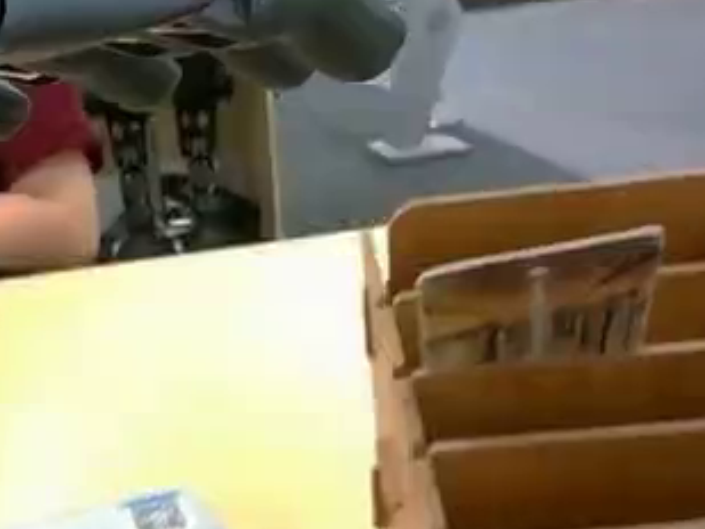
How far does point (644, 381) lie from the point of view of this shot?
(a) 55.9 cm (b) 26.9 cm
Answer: (b)
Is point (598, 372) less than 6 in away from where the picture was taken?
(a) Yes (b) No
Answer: (b)
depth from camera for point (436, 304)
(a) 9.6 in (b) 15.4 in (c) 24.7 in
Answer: (a)
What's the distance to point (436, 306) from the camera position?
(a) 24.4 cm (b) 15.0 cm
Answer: (a)
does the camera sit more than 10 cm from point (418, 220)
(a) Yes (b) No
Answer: (a)
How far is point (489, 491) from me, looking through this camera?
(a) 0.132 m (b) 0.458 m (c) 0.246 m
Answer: (c)
